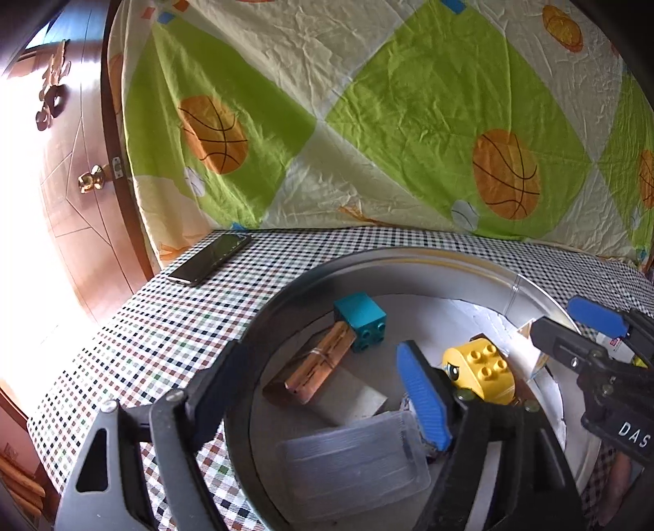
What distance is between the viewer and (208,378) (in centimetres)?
7.3

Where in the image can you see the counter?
(172,327)

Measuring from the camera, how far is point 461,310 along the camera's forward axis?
0.783 feet

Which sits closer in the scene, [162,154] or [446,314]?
[446,314]

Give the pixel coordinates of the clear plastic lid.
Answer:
[356,462]

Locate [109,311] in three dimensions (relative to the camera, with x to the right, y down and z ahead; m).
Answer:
(-0.821, 0.125, 0.716)

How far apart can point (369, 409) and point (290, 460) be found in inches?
2.46

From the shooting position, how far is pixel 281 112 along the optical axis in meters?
0.34

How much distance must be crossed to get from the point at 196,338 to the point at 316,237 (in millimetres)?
266

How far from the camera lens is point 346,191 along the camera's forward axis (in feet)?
1.34

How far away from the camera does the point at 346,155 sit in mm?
373

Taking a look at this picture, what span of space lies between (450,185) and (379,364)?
12.73 inches

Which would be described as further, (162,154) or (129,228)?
(129,228)

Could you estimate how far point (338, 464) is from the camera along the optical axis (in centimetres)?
10.6

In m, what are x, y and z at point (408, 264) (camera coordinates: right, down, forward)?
(0.091, -0.016, 0.244)

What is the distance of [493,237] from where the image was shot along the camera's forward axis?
0.39 meters

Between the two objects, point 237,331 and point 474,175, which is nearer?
point 237,331

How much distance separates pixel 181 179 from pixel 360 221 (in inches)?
14.93

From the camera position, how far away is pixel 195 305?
0.29 metres
